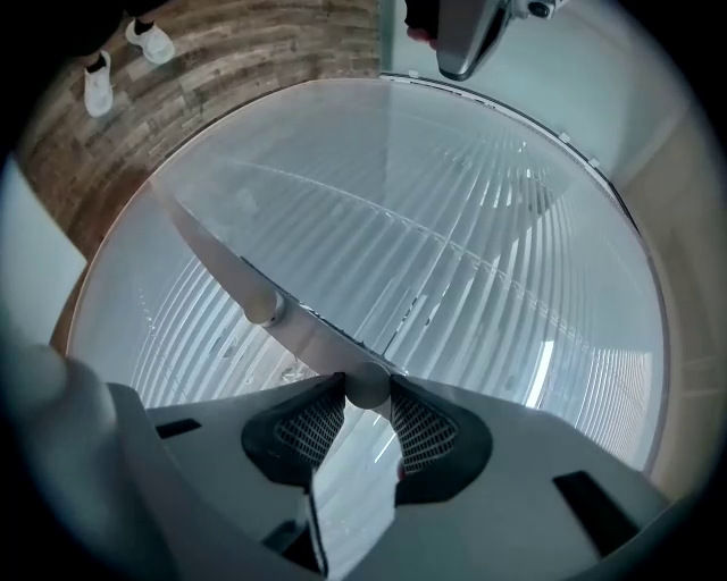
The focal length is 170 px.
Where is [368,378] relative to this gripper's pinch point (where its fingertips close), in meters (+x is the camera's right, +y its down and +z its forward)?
(0.010, 0.009, 0.005)

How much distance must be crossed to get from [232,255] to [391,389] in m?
0.185

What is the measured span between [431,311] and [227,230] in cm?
28.2

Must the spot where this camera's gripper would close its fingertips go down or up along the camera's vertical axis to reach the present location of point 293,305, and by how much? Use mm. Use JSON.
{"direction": "up", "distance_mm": 39}

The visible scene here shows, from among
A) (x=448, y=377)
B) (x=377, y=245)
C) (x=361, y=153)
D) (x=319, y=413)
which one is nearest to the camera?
(x=319, y=413)

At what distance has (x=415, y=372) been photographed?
13.3cm

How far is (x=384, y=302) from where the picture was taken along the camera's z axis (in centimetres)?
15.7

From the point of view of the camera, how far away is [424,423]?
0.068 m

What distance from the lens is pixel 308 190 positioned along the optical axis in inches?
8.65

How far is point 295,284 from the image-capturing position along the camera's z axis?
0.166 m

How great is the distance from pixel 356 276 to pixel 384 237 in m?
0.056

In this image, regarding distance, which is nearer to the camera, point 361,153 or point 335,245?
point 335,245

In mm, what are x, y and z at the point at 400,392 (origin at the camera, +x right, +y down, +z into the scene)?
(22, 64, 95)

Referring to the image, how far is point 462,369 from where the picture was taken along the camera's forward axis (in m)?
0.132

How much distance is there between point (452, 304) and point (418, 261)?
2.18 inches

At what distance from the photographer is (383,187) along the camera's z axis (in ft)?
0.708

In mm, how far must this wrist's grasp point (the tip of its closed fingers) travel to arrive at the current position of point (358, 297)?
69

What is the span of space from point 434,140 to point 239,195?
38.6 cm

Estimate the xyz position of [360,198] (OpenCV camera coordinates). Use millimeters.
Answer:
(-5, -120, 209)

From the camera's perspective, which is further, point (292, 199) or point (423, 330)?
point (292, 199)

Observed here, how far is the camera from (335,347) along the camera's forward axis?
0.126 m

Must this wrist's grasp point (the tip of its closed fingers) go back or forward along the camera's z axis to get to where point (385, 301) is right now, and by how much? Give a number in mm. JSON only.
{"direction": "forward", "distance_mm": 51}

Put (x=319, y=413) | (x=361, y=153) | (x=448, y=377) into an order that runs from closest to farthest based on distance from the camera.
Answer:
(x=319, y=413)
(x=448, y=377)
(x=361, y=153)

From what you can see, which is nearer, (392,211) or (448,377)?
(448,377)

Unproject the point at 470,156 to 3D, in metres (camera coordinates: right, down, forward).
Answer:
(0.207, -0.261, 0.253)

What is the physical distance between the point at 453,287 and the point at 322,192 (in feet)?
0.681

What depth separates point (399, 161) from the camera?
0.787 ft
